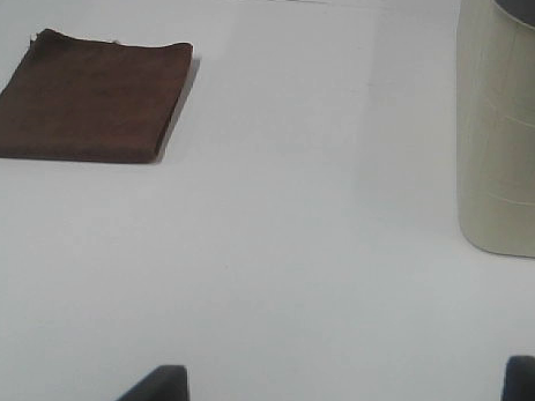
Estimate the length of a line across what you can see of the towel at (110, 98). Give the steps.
Actual size ≈ 17.2 cm
Edge pixels: (1, 92), (184, 103)
Size in pixels = √((184 − 1)² + (103 − 92)²) = 183 px
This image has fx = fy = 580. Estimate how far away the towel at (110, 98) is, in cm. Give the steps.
Distance = focal length × actual size ÷ size in pixels = 580 × 17.2 ÷ 183 = 54.5 cm
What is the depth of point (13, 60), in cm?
59.4
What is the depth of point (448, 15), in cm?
67.2
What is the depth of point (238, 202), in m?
0.48
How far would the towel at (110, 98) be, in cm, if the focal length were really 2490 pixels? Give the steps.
Distance = focal length × actual size ÷ size in pixels = 2490 × 17.2 ÷ 183 = 234.0 cm
